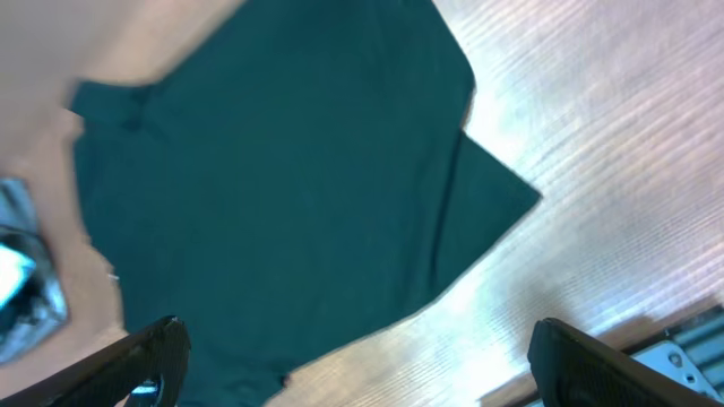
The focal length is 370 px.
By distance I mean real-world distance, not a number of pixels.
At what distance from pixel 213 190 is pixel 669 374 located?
21.05 inches

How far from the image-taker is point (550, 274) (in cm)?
36.6

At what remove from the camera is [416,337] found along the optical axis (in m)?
0.416

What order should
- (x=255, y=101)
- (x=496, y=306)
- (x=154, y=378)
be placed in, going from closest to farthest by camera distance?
(x=154, y=378) < (x=496, y=306) < (x=255, y=101)

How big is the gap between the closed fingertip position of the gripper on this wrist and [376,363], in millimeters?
375

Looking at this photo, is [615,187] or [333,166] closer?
[615,187]

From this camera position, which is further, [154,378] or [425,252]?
[425,252]

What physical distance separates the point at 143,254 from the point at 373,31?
0.467 meters

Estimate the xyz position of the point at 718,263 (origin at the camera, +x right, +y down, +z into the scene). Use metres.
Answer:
(0.316, 0.054, 0.319)

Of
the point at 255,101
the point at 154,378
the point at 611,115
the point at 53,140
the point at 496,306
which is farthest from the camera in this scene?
the point at 53,140

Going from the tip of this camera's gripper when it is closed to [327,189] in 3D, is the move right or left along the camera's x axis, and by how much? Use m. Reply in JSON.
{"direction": "left", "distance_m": 0.038}

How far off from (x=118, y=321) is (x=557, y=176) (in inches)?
26.02

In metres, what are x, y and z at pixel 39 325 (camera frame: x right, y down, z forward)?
(-0.537, 0.206, 0.610)

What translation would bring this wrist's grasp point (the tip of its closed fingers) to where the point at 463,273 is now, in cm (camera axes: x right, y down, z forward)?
(11.3, 4.2, 30.0)

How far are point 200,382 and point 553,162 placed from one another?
54.5 cm

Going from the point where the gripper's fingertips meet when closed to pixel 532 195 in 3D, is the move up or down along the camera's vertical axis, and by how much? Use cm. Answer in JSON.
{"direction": "up", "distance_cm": 4.2}

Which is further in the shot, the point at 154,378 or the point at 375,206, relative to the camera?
the point at 375,206

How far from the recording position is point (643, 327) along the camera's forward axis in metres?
0.340

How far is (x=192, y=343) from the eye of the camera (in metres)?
0.543

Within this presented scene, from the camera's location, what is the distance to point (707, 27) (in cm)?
31.5

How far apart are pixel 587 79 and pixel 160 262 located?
593 millimetres

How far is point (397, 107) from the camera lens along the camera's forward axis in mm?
413

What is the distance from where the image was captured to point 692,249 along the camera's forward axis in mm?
325

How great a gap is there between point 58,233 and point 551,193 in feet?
2.499

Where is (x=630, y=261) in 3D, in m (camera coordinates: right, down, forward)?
(0.255, 0.056, 0.341)

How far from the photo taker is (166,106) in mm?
529

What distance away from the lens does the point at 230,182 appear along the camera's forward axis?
1.629 feet
